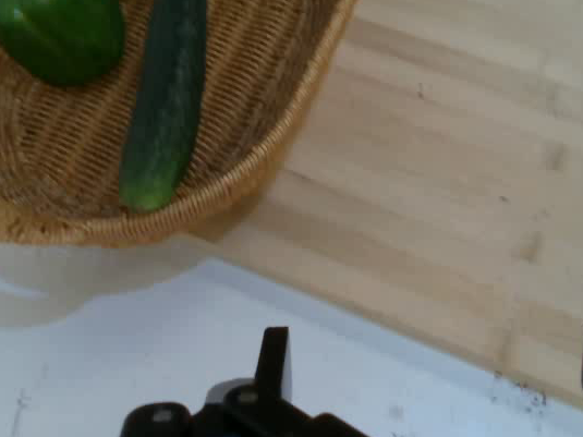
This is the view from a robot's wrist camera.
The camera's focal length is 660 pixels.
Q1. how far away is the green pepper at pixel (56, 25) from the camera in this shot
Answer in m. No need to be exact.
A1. 0.43 metres

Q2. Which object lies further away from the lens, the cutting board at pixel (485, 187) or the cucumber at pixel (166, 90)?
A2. The cutting board

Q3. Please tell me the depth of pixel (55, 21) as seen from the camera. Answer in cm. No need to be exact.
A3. 43 centimetres

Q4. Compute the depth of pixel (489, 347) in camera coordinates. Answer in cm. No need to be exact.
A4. 40 centimetres

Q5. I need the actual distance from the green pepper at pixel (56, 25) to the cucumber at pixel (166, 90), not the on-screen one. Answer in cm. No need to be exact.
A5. 10 centimetres

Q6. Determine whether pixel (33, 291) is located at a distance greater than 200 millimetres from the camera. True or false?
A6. True

